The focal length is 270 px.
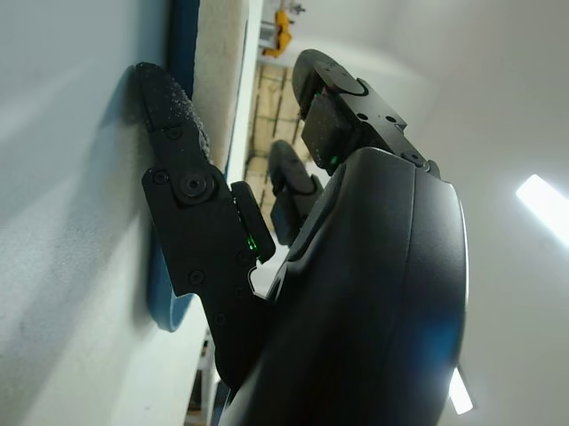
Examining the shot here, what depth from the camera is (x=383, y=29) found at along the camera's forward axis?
11.503ft

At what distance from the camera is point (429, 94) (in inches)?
137.98

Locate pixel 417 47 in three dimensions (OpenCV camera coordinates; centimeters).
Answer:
(191.7, -217.1, 356.7)

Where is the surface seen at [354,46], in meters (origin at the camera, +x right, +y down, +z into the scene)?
(1.061, -2.169, 3.561)

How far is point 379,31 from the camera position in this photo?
3.506 meters

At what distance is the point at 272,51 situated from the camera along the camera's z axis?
3447 mm

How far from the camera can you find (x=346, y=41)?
3557 mm

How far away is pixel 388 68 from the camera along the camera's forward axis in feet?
11.382

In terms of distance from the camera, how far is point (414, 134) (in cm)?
374.2

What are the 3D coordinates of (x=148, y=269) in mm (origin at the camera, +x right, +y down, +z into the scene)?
(-71, 34, 149)

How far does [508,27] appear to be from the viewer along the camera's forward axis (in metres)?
2.545

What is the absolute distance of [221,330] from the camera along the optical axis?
0.233ft
